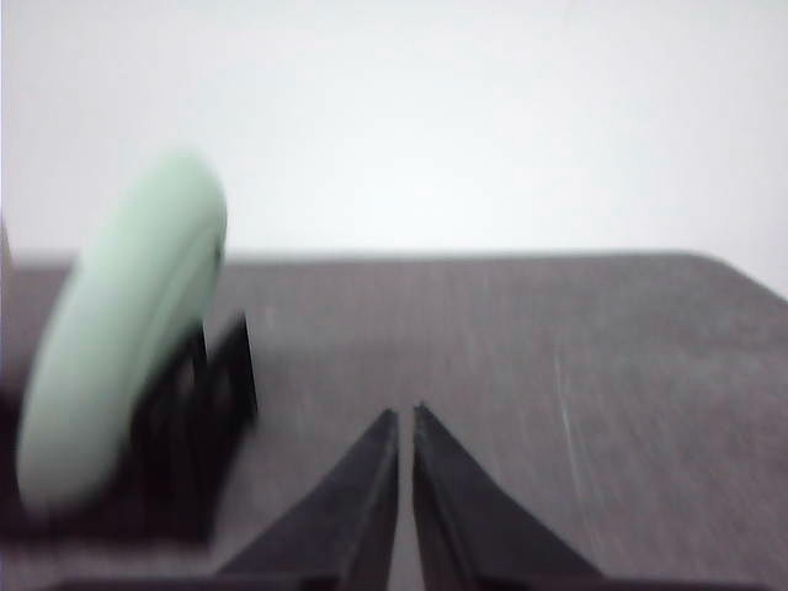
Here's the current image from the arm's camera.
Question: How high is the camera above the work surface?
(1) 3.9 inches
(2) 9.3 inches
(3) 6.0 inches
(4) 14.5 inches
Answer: (2) 9.3 inches

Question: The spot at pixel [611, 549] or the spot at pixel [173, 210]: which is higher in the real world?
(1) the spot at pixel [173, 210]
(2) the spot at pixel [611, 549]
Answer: (1) the spot at pixel [173, 210]

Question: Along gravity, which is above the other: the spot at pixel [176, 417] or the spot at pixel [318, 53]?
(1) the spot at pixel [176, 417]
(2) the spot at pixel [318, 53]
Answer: (2) the spot at pixel [318, 53]

